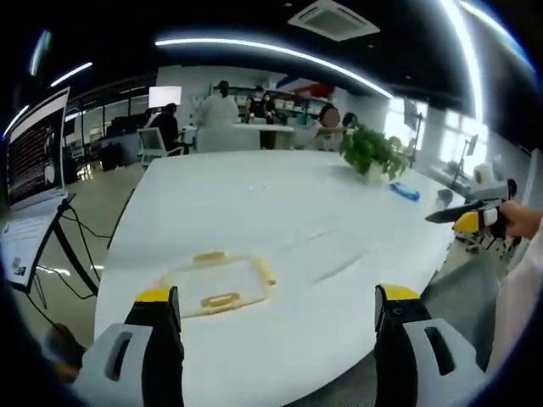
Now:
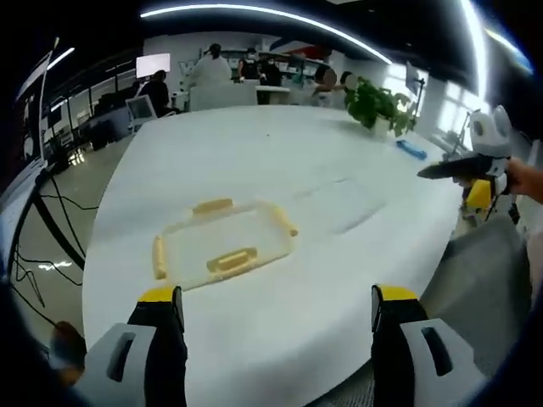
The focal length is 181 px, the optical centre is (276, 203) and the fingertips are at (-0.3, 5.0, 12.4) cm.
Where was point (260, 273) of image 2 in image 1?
[242, 312]
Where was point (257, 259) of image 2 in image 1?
[239, 301]
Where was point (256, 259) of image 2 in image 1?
[239, 302]
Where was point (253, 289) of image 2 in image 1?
[235, 323]
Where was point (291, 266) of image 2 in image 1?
[268, 309]
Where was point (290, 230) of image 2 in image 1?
[269, 280]
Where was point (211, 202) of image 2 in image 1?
[207, 254]
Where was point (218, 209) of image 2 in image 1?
[213, 259]
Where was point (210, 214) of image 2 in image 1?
[206, 262]
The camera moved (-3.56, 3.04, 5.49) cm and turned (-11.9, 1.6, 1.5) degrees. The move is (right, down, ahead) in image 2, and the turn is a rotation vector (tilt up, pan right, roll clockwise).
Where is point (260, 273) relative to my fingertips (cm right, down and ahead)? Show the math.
Same point in image 1: (242, 312)
Lens distortion: too large to triangulate
Depth by eye ~ 20.5 cm
Right of the camera ~ -2.0 cm
Down from the camera ~ 8.4 cm
From the fingertips = (right, down, depth) - fingertips = (-2.0, 8.4, 20.5) - (-0.3, 5.0, 12.4) = (-1.7, 3.4, 8.1) cm
Would the fingertips close on that exact spot? no
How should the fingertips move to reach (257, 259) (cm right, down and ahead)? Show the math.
Same point in image 1: (239, 301)
Lens distortion: too large to triangulate
Depth by eye ~ 20.3 cm
Right of the camera ~ -2.3 cm
Down from the camera ~ 6.5 cm
From the fingertips = (right, down, depth) - fingertips = (-2.3, 6.5, 20.3) - (-0.3, 5.0, 12.4) = (-2.0, 1.5, 7.9) cm
Would the fingertips close on that exact spot? no
